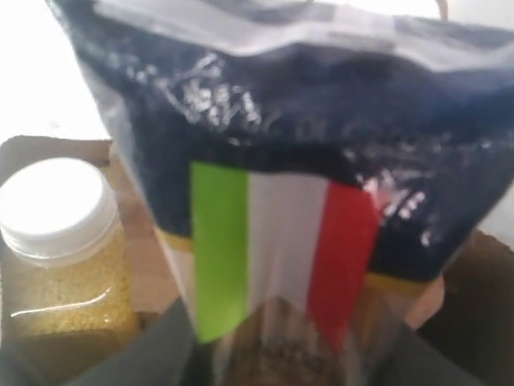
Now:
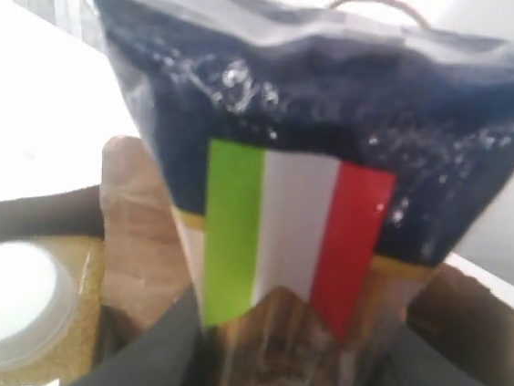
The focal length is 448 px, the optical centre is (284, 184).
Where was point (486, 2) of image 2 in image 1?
out of view
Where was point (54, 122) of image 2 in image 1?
[81, 92]
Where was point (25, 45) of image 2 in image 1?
[51, 16]
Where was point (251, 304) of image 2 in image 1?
moved
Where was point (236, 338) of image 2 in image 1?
moved
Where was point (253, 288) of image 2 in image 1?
moved
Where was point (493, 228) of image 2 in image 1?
out of view
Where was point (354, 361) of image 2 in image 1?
on the gripper
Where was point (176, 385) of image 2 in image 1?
on the gripper
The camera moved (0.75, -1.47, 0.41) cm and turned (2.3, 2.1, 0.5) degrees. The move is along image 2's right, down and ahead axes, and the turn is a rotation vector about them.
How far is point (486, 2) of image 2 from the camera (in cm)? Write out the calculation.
Same point in image 1: out of view, so can't triangulate
Estimated depth: about 49.0 cm
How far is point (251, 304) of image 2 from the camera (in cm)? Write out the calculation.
Same point in image 1: it moved, so can't triangulate
Estimated depth: about 8.0 cm
